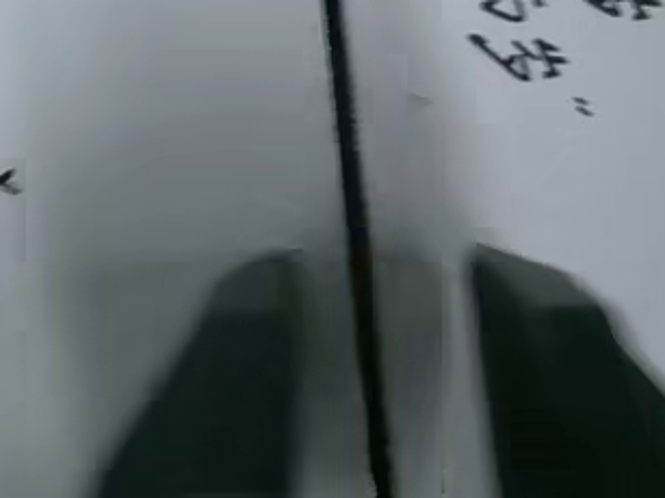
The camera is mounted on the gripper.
- Report the depth value at point 397,193. A rough figure will do.
- 110 millimetres.
- What distance separates point 209,373 from the camera? A rough figure will do.
- 71 millimetres.
- Is it more than 45 millimetres from the camera to point 165,237? True or false?
- True.
- How far is point 397,193 away from point 59,59? A rough figure will do.
- 47 millimetres.
- I want to know how far point 59,59 is from the camera. A rough figure will do.
- 108 millimetres.
- Find the depth of point 105,74. A rough figure will do.
- 108 millimetres.
